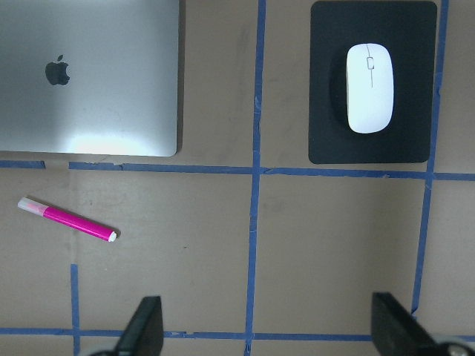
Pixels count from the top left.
What is the longest dimension of the mouse? Answer in a sentence.
=> The real-world length of the mouse comes to approximately 4.4 inches.
How much distance separates the camera from the mouse? Answer in a sentence.
=> The mouse has a depth from the camera of 17.0 inches.
width of the mouse? Answer in a sentence.
=> A gripper closing on the mouse needs an opening of about 2.4 inches.
